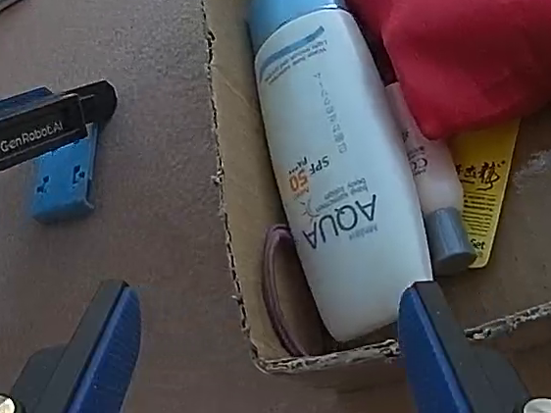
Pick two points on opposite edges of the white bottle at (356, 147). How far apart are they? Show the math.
True size ≈ 4.5 cm
Opposite edges: (274, 169), (404, 136)
Apparent size = sqrt((404 - 274)^2 + (169 - 136)^2) = 134 px
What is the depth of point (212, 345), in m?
0.223
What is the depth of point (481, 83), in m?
0.182
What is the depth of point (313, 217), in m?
0.186
